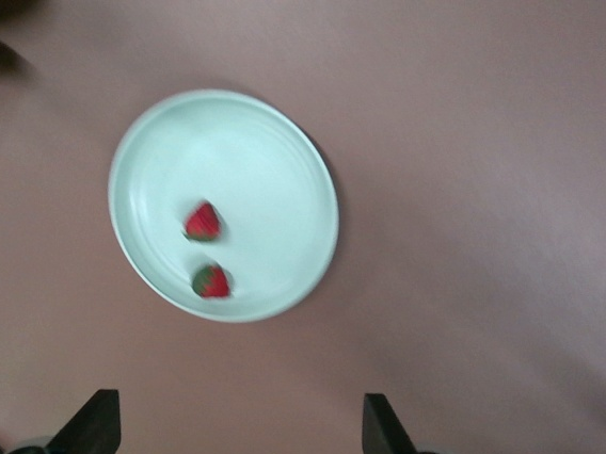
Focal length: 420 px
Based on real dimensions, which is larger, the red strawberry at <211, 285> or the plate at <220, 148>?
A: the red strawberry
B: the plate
B
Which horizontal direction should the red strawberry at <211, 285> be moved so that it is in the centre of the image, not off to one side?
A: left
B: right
B
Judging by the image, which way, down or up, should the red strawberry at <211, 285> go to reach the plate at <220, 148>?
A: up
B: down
A
